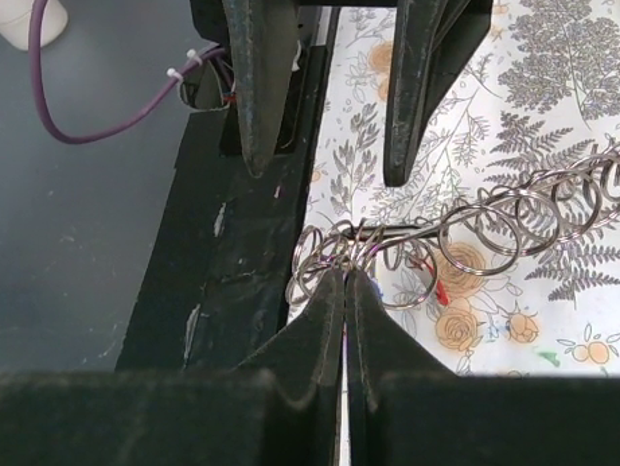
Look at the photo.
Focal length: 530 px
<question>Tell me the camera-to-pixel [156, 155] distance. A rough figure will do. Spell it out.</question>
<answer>four hundred ninety-five millimetres</answer>
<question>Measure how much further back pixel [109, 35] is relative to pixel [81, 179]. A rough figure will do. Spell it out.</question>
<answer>one hundred eleven millimetres</answer>
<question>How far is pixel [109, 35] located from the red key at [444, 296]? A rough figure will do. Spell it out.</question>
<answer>five hundred four millimetres</answer>
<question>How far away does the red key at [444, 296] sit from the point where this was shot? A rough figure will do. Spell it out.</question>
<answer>three hundred forty-two millimetres</answer>
